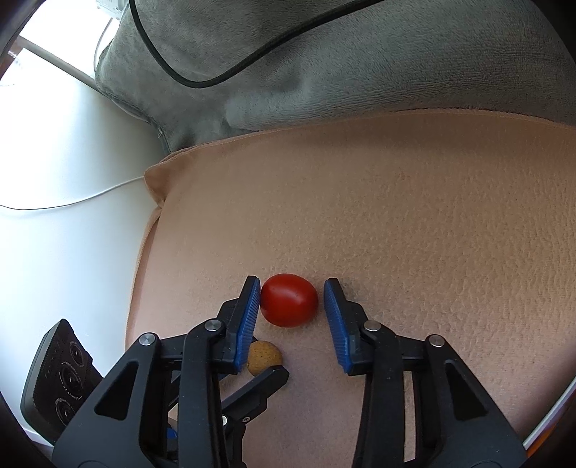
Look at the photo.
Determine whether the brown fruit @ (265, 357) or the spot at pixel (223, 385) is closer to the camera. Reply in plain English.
Going with the brown fruit @ (265, 357).
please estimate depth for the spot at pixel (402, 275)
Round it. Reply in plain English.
The depth is 10 centimetres.
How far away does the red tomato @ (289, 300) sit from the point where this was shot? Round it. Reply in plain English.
Somewhere near 11 centimetres.
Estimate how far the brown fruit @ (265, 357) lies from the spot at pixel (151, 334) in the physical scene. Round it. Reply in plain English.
They're about 7 centimetres apart.
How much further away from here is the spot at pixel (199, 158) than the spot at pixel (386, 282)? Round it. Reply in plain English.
The gap is 13 centimetres.
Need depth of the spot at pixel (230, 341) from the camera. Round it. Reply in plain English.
The depth is 7 centimetres.
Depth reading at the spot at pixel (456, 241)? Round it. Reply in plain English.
9 centimetres, roughly.
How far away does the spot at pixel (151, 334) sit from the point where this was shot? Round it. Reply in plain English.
About 7 centimetres.
